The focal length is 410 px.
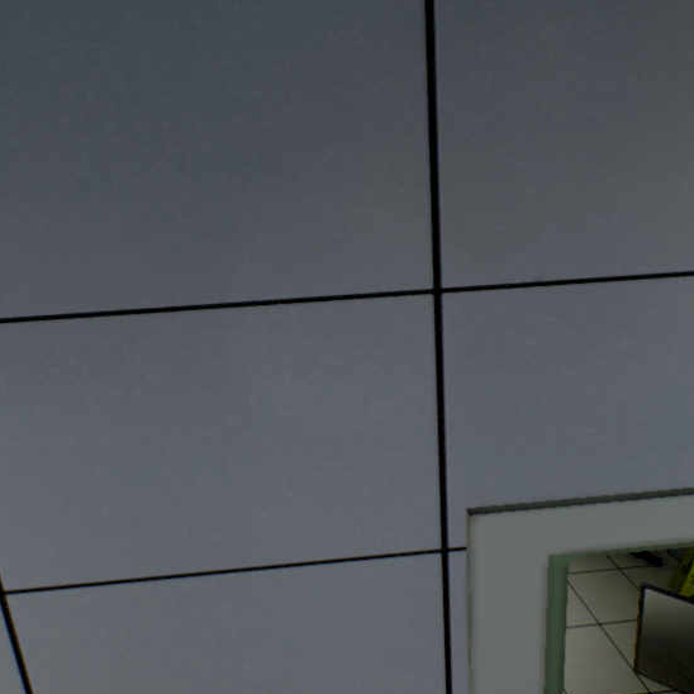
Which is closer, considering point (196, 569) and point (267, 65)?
point (267, 65)

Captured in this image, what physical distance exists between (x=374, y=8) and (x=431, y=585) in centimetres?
98

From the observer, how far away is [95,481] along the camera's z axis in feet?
2.36

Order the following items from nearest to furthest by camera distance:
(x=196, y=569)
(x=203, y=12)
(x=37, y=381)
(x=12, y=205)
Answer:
1. (x=203, y=12)
2. (x=12, y=205)
3. (x=37, y=381)
4. (x=196, y=569)

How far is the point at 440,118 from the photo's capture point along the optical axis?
2.04 feet

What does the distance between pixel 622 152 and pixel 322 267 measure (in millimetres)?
513

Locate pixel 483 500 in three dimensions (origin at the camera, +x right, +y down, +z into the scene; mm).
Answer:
(255, 287, 740)

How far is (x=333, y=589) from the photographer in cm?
77

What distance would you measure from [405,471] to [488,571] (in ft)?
0.82

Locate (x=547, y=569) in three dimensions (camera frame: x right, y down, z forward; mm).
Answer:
(393, 435, 767)

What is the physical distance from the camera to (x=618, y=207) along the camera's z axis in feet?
2.13

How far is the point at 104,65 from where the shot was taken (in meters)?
0.61

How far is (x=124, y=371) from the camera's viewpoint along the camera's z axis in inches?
27.0

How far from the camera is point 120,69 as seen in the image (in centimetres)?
61

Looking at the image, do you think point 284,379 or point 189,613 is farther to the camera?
point 189,613

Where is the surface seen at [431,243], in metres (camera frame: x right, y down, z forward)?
(0.14, -0.17, 0.66)

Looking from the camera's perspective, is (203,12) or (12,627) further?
(12,627)

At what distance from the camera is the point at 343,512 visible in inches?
29.1

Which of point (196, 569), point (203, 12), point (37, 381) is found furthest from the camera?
point (196, 569)

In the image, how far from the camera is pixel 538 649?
774 millimetres

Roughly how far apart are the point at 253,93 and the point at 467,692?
1177 mm

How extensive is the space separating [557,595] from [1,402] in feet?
3.51

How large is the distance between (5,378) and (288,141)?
0.59 meters
